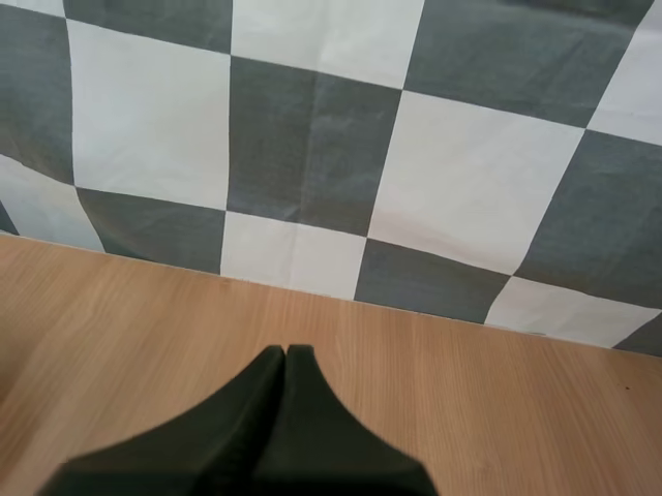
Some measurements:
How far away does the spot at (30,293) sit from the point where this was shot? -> 40.2 centimeters
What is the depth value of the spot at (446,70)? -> 33.4 centimeters
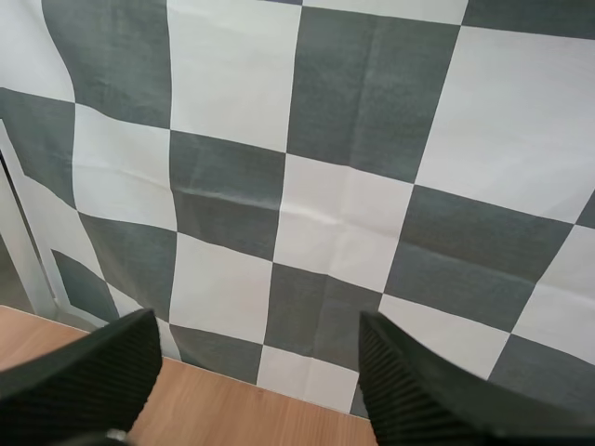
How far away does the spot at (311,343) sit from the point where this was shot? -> 54.9 centimeters
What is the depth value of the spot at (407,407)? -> 7.7 centimeters
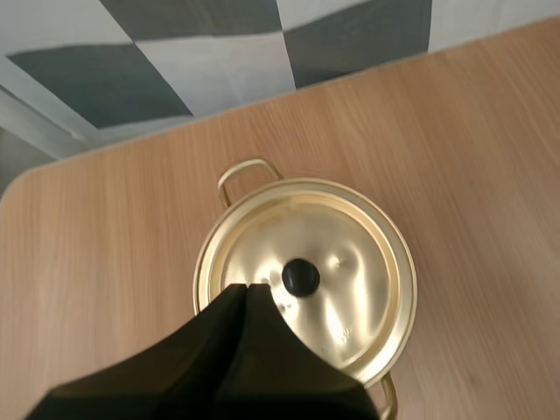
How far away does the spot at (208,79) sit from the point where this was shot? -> 41.1 centimeters
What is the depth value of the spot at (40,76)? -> 40.8 centimeters
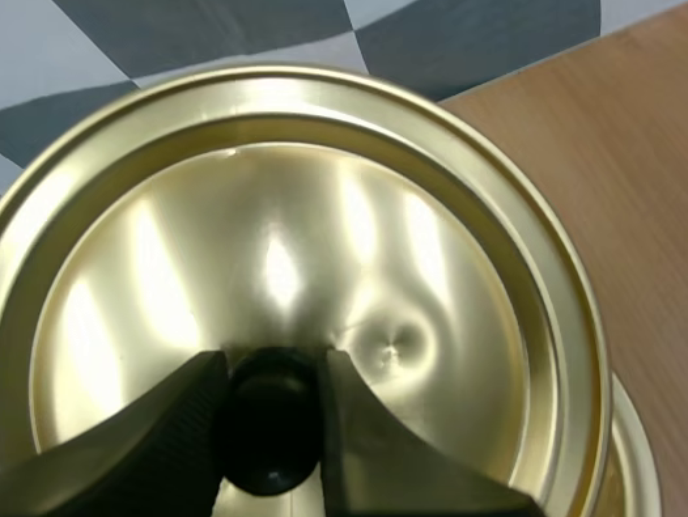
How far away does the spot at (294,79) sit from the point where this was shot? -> 14.6 centimeters
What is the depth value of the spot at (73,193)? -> 14.1 centimeters
